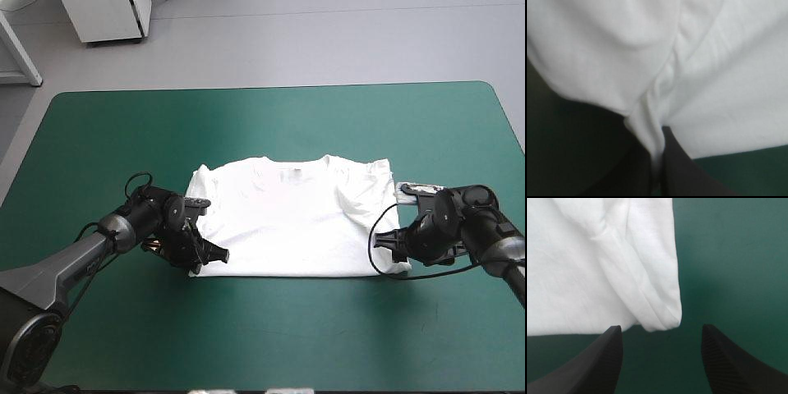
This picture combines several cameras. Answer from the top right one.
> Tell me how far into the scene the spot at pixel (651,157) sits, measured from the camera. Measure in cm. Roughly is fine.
Roughly 9 centimeters.
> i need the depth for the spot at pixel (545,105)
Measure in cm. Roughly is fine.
That's 10 centimeters.
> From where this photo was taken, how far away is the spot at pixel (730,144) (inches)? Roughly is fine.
I'd estimate 5 inches.
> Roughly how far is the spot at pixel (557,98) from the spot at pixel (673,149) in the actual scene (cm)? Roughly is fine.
Roughly 6 centimeters.
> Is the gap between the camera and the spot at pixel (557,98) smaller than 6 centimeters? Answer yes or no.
no
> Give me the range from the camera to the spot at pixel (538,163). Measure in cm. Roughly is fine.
About 11 centimeters from the camera.
